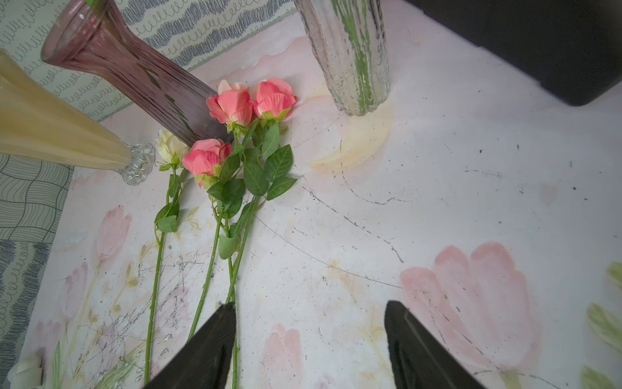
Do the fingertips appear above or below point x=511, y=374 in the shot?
Above

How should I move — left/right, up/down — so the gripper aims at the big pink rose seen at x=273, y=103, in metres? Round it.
0.06 m left and 0.05 m up

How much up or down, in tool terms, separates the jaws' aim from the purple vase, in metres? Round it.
0.11 m up

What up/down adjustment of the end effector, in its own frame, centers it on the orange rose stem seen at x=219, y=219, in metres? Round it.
0.10 m down

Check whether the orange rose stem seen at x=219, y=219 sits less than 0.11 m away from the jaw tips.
No

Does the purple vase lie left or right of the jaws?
Left

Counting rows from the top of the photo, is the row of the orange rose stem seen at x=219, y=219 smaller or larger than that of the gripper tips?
Smaller

